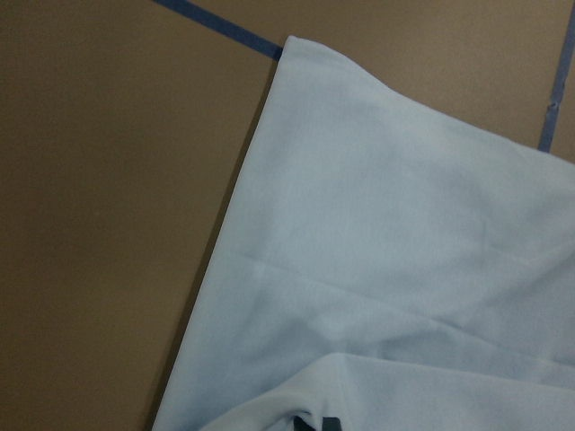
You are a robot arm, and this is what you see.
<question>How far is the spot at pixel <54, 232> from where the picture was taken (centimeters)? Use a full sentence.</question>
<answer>The spot at pixel <54, 232> has a depth from the camera of 22.8 cm.</answer>
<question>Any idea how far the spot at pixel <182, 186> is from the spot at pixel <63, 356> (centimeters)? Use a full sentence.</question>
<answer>The real-world distance between the spot at pixel <182, 186> and the spot at pixel <63, 356> is approximately 11.1 cm.</answer>
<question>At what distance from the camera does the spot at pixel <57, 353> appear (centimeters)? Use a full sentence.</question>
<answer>The depth of the spot at pixel <57, 353> is 22.1 cm.</answer>
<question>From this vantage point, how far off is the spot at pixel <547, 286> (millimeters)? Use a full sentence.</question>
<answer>The estimated depth of the spot at pixel <547, 286> from the camera is 282 mm.</answer>
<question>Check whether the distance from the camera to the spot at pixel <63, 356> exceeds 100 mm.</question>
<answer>Yes.</answer>
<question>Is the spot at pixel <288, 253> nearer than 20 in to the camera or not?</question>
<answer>Yes.</answer>
